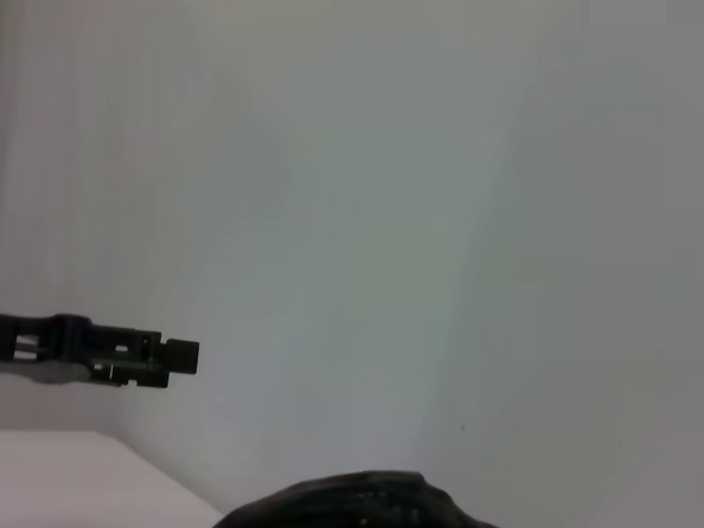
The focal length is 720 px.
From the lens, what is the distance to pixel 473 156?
0.526 metres

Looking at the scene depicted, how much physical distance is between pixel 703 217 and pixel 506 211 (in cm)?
13.3

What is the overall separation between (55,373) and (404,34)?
1.244 ft

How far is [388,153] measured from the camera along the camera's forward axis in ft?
1.916

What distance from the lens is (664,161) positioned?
42.3cm

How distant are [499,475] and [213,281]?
363 millimetres

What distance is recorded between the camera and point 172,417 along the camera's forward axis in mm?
747

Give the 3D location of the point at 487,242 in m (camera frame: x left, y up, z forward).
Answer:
(-0.097, 0.016, 0.511)

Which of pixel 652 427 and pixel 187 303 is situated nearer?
pixel 652 427

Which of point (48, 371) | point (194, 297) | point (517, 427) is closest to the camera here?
point (48, 371)

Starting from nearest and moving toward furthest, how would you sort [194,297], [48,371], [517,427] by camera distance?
[48,371]
[517,427]
[194,297]

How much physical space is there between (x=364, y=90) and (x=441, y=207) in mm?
136

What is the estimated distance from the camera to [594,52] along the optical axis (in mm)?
463

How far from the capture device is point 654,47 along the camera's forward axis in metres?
0.431

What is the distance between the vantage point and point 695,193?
0.408m

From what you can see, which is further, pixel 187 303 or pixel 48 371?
pixel 187 303

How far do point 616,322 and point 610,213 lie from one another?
0.224 ft

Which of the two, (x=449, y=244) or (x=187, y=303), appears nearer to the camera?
(x=449, y=244)

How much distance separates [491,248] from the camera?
508 mm

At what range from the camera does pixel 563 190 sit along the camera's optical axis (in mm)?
473

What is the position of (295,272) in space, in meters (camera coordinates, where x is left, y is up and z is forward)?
(0.051, -0.008, 0.646)

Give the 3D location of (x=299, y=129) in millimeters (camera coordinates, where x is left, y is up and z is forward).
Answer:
(48, 123, 659)

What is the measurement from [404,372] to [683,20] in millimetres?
302
